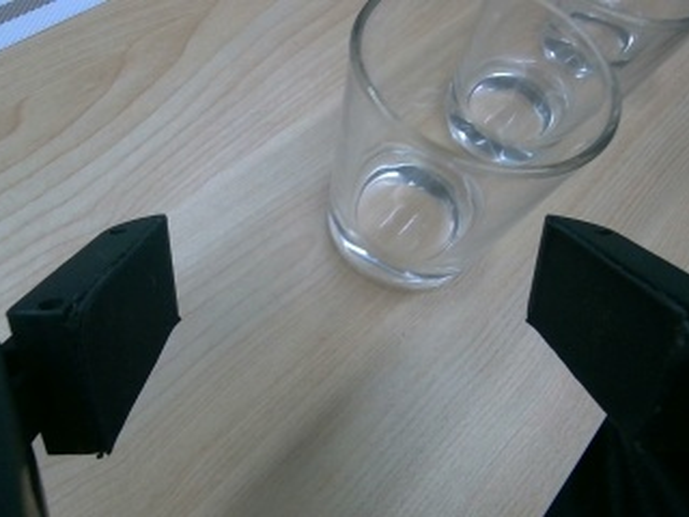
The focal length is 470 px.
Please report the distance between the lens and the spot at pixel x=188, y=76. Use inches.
8.6
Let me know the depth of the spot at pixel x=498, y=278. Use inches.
7.8
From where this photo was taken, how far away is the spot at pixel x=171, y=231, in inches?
7.2
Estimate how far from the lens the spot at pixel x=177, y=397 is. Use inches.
6.3
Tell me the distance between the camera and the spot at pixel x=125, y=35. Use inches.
8.8
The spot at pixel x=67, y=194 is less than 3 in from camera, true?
No
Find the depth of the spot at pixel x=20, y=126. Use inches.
7.6
